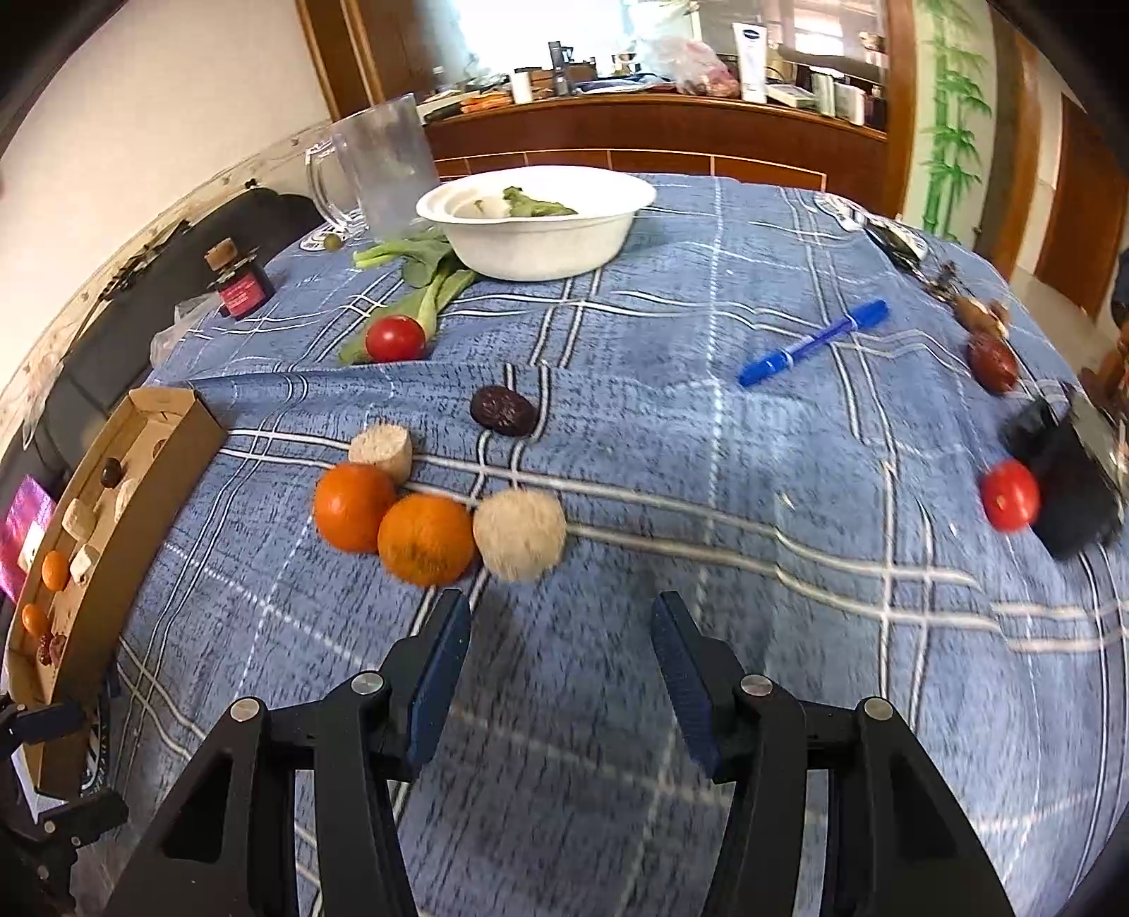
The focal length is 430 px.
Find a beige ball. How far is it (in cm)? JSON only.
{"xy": [521, 535], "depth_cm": 12.9}
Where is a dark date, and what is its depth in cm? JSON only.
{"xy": [503, 410], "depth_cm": 17.0}
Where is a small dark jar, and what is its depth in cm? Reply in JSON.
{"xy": [240, 286], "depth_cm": 32.5}
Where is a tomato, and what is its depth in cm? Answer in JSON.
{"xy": [396, 337], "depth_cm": 20.4}
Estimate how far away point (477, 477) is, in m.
0.17
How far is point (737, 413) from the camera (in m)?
0.16
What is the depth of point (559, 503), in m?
0.14
